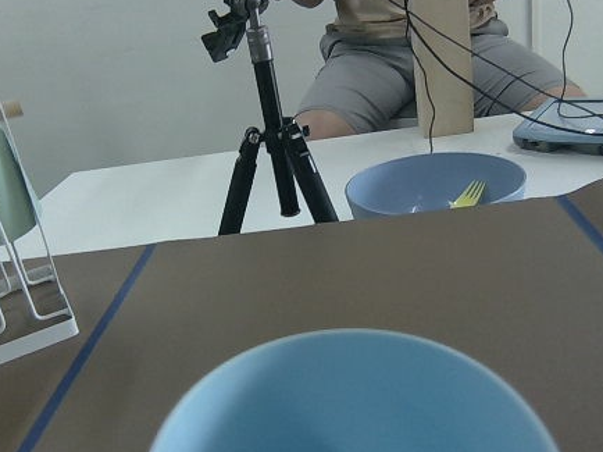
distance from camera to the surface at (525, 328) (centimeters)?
Maybe 42.3 cm.
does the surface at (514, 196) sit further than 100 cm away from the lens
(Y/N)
N
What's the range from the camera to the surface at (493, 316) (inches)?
The surface at (493, 316) sits about 17.4 in away.
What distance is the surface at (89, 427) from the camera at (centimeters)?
I'd estimate 39.8 cm.
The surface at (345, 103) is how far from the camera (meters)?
Around 1.374 m.
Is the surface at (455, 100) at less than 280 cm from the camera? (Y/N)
Y
